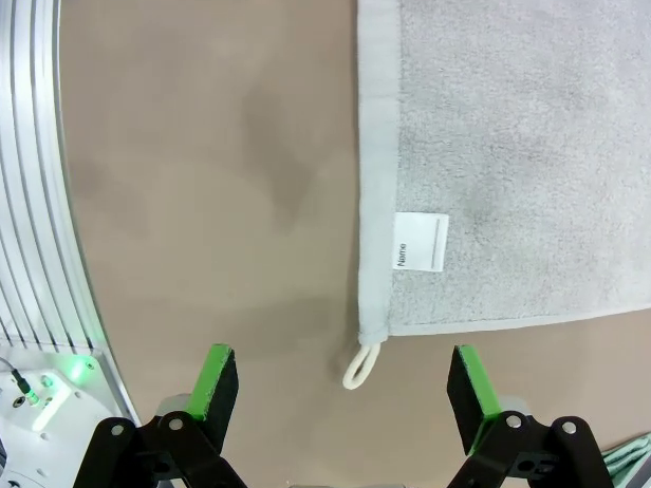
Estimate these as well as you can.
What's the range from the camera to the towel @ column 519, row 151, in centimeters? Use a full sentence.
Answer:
The towel @ column 519, row 151 sits 17.2 cm from the camera.
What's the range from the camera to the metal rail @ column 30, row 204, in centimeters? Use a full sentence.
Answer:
The metal rail @ column 30, row 204 sits 30.9 cm from the camera.
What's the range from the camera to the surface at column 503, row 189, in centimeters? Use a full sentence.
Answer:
The surface at column 503, row 189 sits 17.9 cm from the camera.
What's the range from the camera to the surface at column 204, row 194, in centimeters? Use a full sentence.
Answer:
The surface at column 204, row 194 sits 17.6 cm from the camera.
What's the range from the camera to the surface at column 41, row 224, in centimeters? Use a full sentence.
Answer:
The surface at column 41, row 224 sits 31.8 cm from the camera.
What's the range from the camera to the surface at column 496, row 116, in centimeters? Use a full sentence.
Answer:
The surface at column 496, row 116 sits 16.6 cm from the camera.
